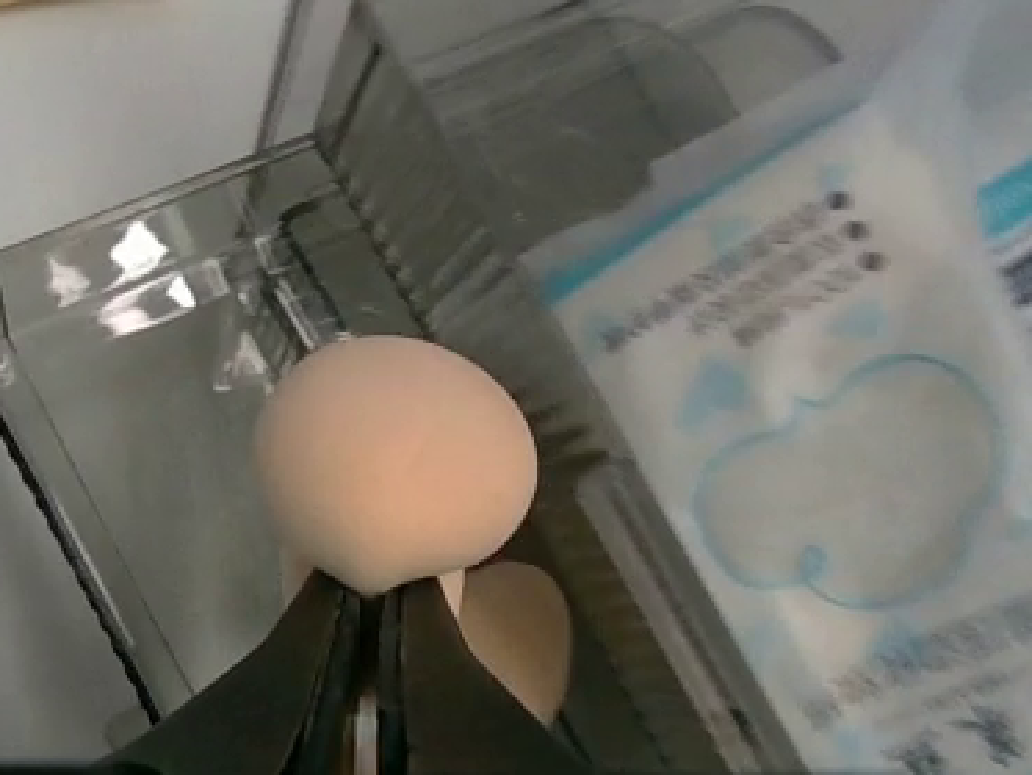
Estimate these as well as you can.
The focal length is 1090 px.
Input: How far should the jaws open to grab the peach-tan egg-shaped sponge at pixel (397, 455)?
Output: Something like 3.5 centimetres.
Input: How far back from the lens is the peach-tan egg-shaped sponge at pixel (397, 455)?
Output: I'd estimate 13.0 centimetres.
